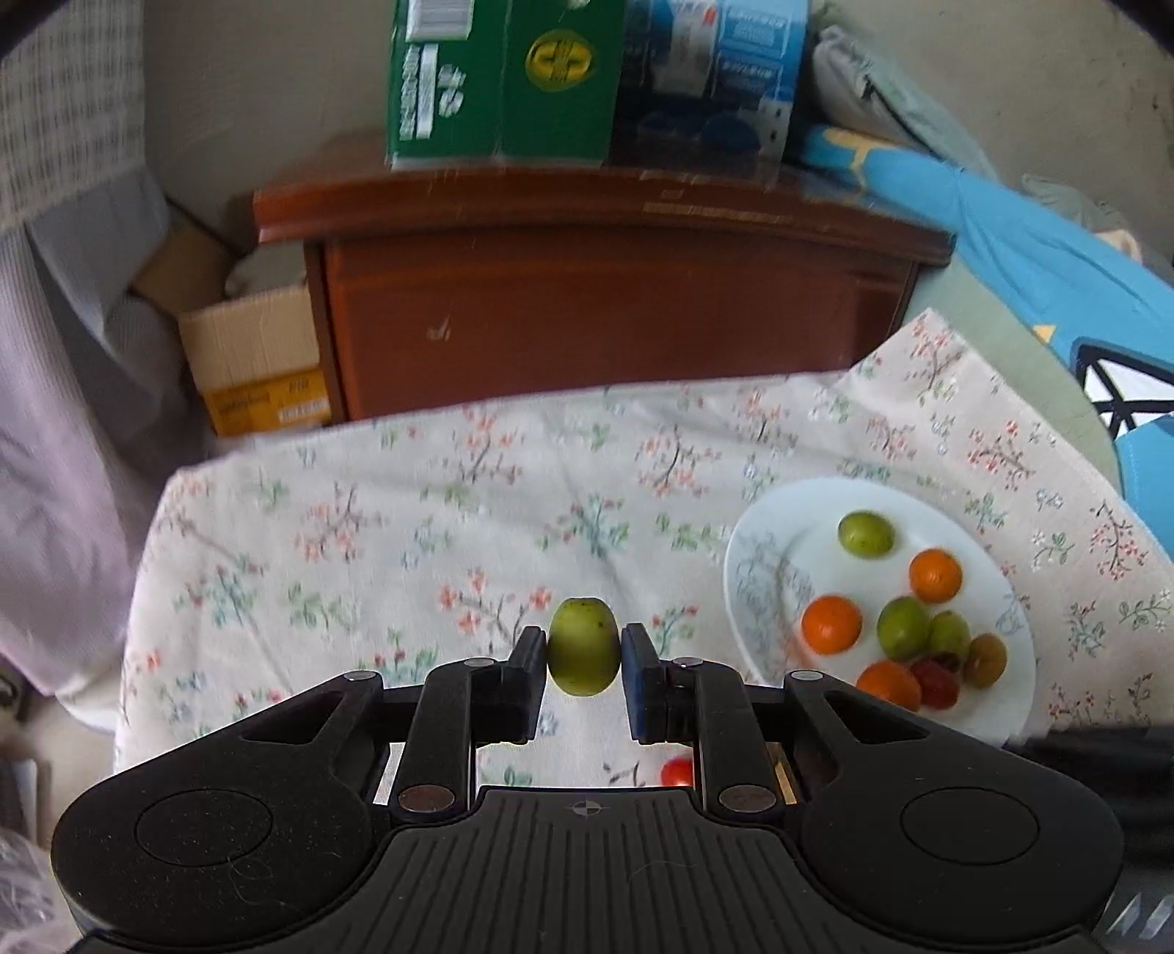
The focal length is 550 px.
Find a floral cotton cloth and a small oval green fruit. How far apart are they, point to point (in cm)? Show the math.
Floral cotton cloth: at (412, 514), depth ~ 29.5 cm
Small oval green fruit: at (585, 646), depth ~ 15.2 cm
Difference across the image ~ 10.4 cm
Depth difference = 29.5 - 15.2 = 14.3 cm
Distance = sqrt(difference across the image**2 + depth difference**2) = sqrt(10.4**2 + 14.3**2) = 17.7 cm
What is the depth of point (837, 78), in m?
0.363
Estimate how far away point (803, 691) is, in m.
0.093
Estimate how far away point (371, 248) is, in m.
0.255
